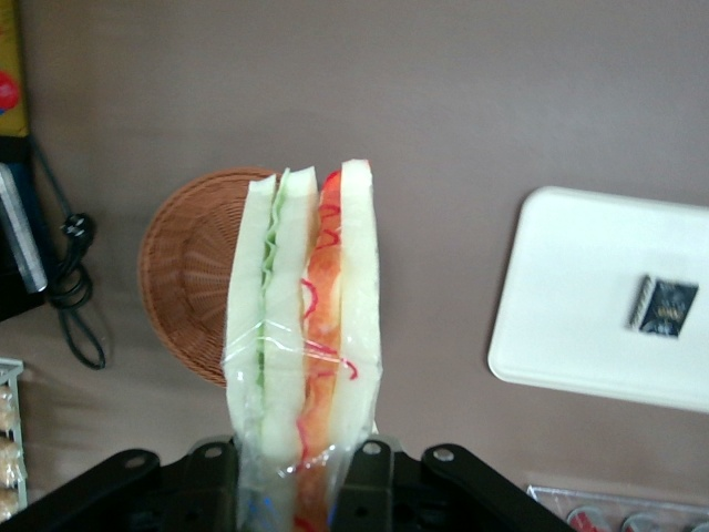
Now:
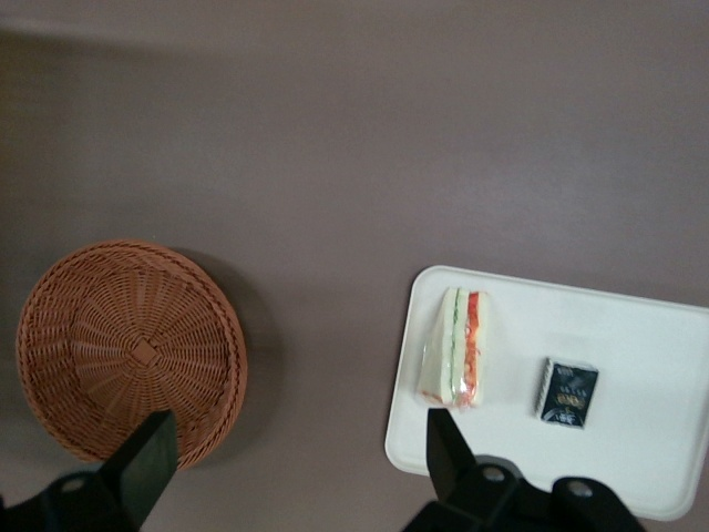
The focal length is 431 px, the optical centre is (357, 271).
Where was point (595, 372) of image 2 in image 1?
[695, 287]
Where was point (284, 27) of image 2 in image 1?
out of view
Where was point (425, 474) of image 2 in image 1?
[523, 384]
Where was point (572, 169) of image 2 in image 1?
[692, 84]
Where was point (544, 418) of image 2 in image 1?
[643, 329]
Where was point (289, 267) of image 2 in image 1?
[399, 193]
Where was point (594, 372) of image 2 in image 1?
[694, 287]
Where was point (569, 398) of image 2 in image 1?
[669, 311]
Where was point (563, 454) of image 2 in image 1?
[652, 363]
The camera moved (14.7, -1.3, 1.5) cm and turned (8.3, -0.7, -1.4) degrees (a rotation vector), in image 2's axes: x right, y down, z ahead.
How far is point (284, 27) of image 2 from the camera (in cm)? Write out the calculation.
In image 1: out of view, so can't triangulate
Depth ≈ 51.4 cm
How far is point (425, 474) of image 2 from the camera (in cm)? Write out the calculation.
In image 1: (523, 384)
Lens distortion: small
Corrected for the turn = (523, 384) rotated by (-8.3, 0.7, 1.4) degrees = (534, 459)
Shift in x = 534 − 425 = 109 px
Pixels from centre = 534 − 357 = 177 px
Depth = (focal length × move right − pixels from centre × move ahead) ÷ shift = (431 × 14.7 − 177 × 1.5) ÷ 109 = (6335.7 − 265.5) ÷ 109 = 6070.2 ÷ 109 = 55.7 cm
